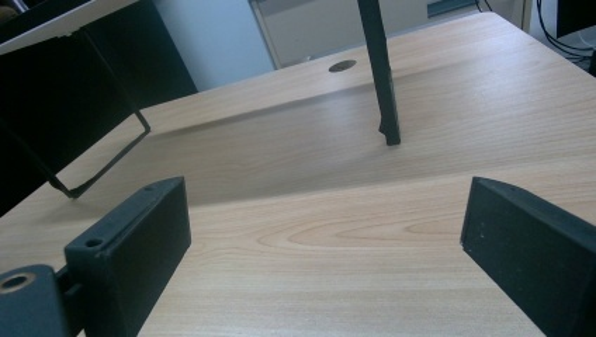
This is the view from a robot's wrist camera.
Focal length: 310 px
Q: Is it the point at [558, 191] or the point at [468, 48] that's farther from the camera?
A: the point at [468, 48]
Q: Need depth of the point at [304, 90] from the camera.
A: 46.1 cm
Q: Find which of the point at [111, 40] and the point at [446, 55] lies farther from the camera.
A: the point at [111, 40]
